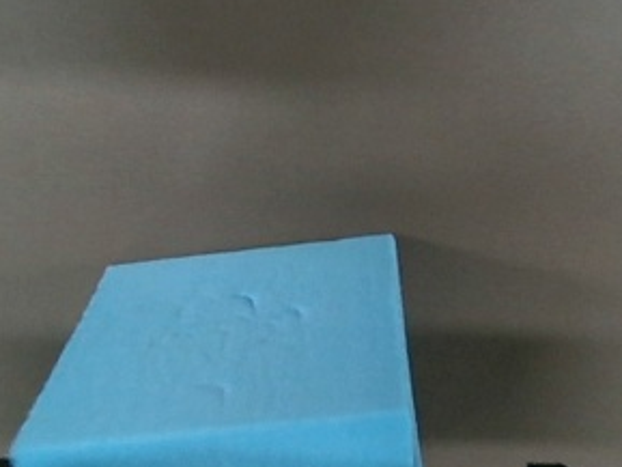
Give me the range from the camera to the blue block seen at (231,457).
129 mm
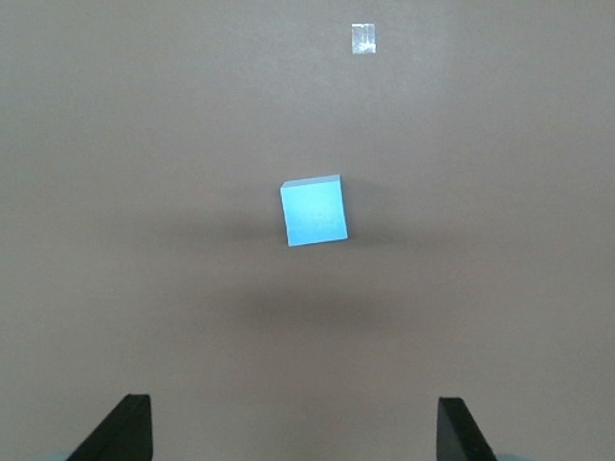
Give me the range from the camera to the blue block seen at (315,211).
487 mm
